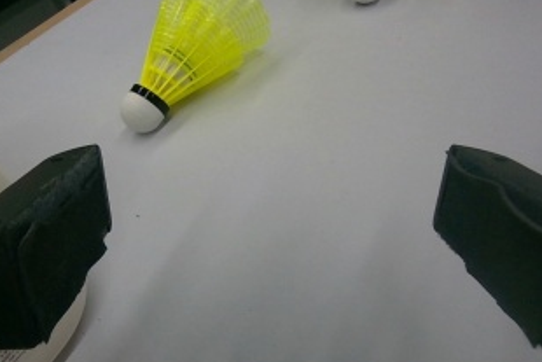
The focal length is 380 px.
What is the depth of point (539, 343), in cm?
6.7
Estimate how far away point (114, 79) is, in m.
0.306
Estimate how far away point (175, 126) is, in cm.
24.3
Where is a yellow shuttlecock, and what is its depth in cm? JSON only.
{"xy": [212, 27], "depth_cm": 23.5}
